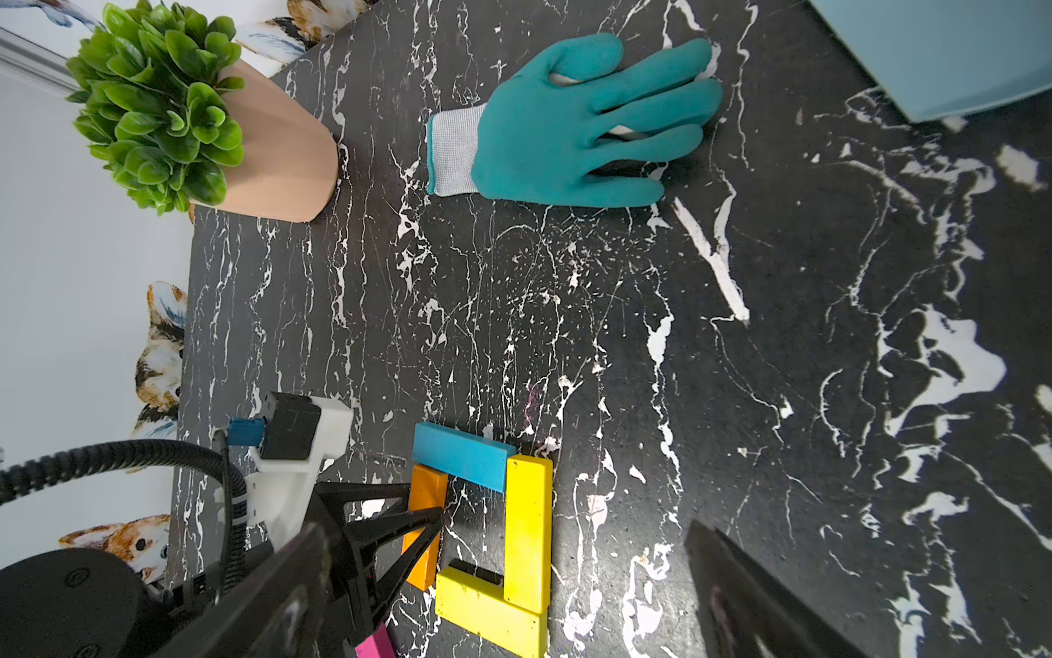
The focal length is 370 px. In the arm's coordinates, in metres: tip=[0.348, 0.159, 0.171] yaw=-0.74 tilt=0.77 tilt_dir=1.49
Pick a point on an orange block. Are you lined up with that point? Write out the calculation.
Orange block: at (429, 483)
Spot straight below the gripper: (643, 448)
Offset right in the picture ≈ -0.165 m
Offset up in the picture ≈ -0.038 m
Picture right, in the arm's axes = (cos(yaw), sin(yaw)) = (cos(-0.74), sin(-0.74)) = (0.738, -0.674)
Picture up, in the arm's axes = (-sin(yaw), cos(yaw)) = (0.674, 0.738)
Move = offset right × picture right + offset up × picture up = -0.165 × (0.738, -0.674) + (-0.038) × (0.674, 0.738) = (-0.147, 0.083) m
Target = tip + move = (0.348, 0.159) + (-0.147, 0.083) = (0.201, 0.242) m
Length of the move = √((-0.147)² + 0.083²) = 0.169 m
Lined up (within 0.02 m)? 0.169 ≥ 0.02, so no
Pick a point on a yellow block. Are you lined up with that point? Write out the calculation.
Yellow block: at (527, 489)
Spot straight below the gripper: (643, 448)
Offset right in the picture ≈ -0.075 m
Offset up in the picture ≈ -0.031 m
Picture right, in the arm's axes = (cos(yaw), sin(yaw)) = (cos(-0.74), sin(-0.74)) = (0.738, -0.674)
Picture up, in the arm's axes = (-sin(yaw), cos(yaw)) = (0.674, 0.738)
Move = offset right × picture right + offset up × picture up = -0.075 × (0.738, -0.674) + (-0.031) × (0.674, 0.738) = (-0.076, 0.028) m
Target = tip + move = (0.348, 0.159) + (-0.076, 0.028) = (0.272, 0.187) m
Length of the move = √((-0.076)² + 0.028²) = 0.081 m
Lined up (within 0.02 m)? 0.081 ≥ 0.02, so no
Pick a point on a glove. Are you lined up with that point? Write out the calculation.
Glove: at (524, 147)
Spot straight below the gripper: (643, 448)
Offset right in the picture ≈ -0.070 m
Offset up in the picture ≈ 0.195 m
Picture right, in the arm's axes = (cos(yaw), sin(yaw)) = (cos(-0.74), sin(-0.74)) = (0.738, -0.674)
Picture up, in the arm's axes = (-sin(yaw), cos(yaw)) = (0.674, 0.738)
Move = offset right × picture right + offset up × picture up = -0.070 × (0.738, -0.674) + 0.195 × (0.674, 0.738) = (0.080, 0.191) m
Target = tip + move = (0.348, 0.159) + (0.080, 0.191) = (0.428, 0.350) m
Length of the move = √(0.080² + 0.191²) = 0.207 m
Lined up (within 0.02 m)? 0.207 ≥ 0.02, so no
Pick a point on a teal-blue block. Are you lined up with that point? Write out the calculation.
Teal-blue block: at (458, 453)
Spot straight below the gripper: (643, 448)
Offset right in the picture ≈ -0.137 m
Offset up in the picture ≈ -0.014 m
Picture right, in the arm's axes = (cos(yaw), sin(yaw)) = (cos(-0.74), sin(-0.74)) = (0.738, -0.674)
Picture up, in the arm's axes = (-sin(yaw), cos(yaw)) = (0.674, 0.738)
Move = offset right × picture right + offset up × picture up = -0.137 × (0.738, -0.674) + (-0.014) × (0.674, 0.738) = (-0.111, 0.082) m
Target = tip + move = (0.348, 0.159) + (-0.111, 0.082) = (0.237, 0.241) m
Length of the move = √((-0.111)² + 0.082²) = 0.138 m
Lined up (within 0.02 m)? 0.138 ≥ 0.02, so no
